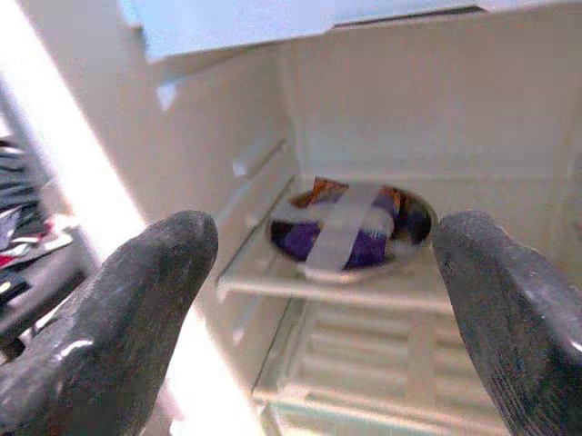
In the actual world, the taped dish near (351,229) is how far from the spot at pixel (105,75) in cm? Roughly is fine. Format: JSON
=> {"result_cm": 22}
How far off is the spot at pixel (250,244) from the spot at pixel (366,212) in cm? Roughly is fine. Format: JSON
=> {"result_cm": 12}
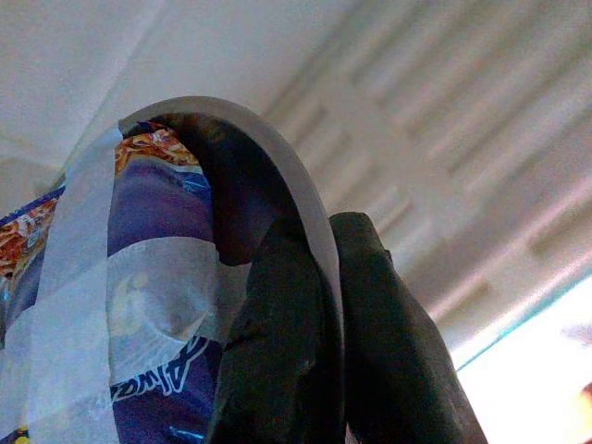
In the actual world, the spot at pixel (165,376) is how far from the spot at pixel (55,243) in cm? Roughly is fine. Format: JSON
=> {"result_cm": 6}
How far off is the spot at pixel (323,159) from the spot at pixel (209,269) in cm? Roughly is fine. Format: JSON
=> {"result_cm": 19}
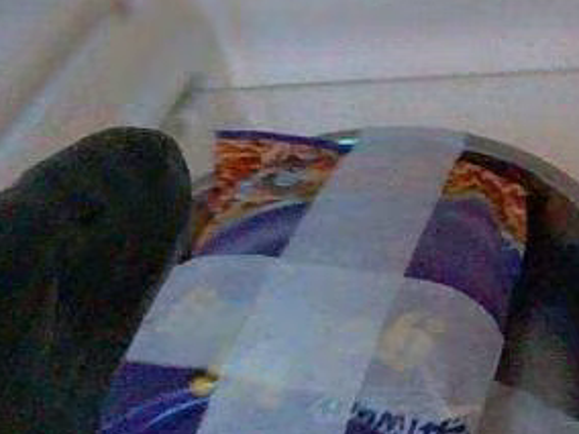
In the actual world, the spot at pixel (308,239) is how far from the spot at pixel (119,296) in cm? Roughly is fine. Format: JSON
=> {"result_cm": 12}
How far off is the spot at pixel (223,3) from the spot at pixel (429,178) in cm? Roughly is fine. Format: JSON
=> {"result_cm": 14}
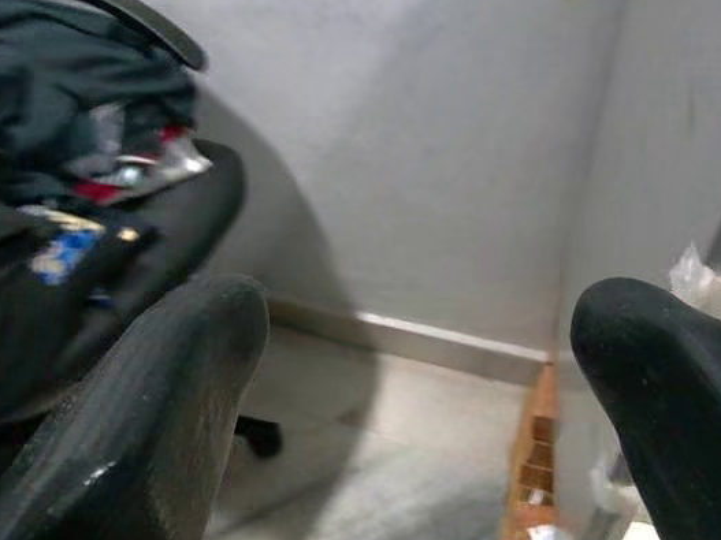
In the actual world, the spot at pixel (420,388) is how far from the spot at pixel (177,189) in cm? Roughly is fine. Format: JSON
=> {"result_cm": 54}
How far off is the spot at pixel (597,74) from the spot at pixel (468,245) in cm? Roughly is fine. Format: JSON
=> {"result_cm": 31}
